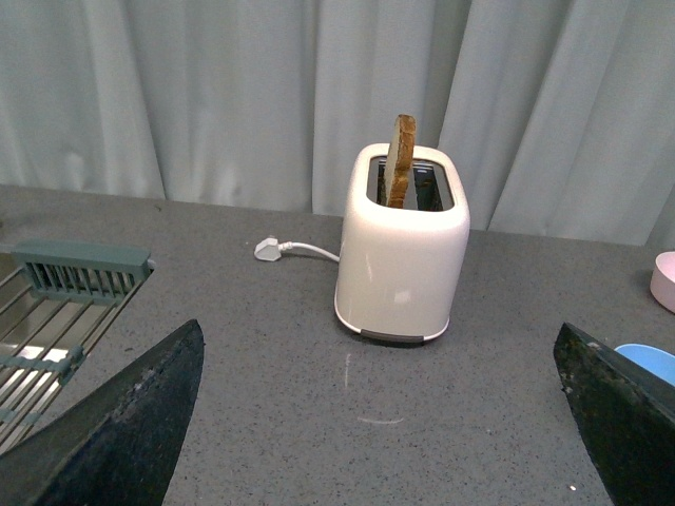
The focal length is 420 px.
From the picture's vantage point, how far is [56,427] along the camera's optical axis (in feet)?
0.21

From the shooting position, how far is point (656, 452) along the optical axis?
71 mm

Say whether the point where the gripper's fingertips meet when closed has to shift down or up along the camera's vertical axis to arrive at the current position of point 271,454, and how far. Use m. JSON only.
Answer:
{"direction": "down", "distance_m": 0.150}

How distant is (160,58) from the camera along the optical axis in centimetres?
63.2

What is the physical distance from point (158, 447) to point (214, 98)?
66.6 cm

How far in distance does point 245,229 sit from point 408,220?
1.194 feet

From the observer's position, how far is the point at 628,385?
0.08 metres

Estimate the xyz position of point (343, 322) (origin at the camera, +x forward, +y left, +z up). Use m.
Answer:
(0.482, -0.007, -0.072)

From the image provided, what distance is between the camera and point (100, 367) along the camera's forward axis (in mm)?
442

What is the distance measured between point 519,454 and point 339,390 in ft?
0.58

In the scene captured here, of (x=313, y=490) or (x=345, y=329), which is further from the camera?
(x=345, y=329)

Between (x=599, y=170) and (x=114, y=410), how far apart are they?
0.75 m

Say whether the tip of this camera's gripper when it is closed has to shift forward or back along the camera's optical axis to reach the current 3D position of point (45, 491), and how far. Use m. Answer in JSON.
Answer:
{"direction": "back", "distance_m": 0.047}

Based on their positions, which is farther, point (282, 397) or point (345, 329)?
point (345, 329)

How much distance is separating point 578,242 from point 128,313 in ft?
2.30

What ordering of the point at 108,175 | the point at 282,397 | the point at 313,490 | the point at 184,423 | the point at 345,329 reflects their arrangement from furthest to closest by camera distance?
the point at 108,175 > the point at 345,329 > the point at 282,397 > the point at 313,490 > the point at 184,423

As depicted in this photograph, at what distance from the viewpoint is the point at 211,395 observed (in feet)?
1.36

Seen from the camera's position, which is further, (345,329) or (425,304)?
(345,329)

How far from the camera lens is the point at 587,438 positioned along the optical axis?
0.286 feet

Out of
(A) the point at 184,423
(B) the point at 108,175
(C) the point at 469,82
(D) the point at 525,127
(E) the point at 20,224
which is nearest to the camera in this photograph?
(A) the point at 184,423

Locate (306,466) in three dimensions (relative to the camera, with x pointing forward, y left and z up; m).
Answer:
(0.361, 0.026, -0.178)

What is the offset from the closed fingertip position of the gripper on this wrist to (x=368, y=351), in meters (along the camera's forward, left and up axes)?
(0.375, -0.027, -0.083)

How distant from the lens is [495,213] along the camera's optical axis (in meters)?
0.70

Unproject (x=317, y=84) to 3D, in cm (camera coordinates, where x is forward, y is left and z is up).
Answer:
(61.8, 2.8, 25.7)

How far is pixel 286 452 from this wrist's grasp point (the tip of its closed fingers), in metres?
0.31

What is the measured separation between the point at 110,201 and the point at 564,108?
2.476ft

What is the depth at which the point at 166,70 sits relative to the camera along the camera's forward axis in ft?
2.10
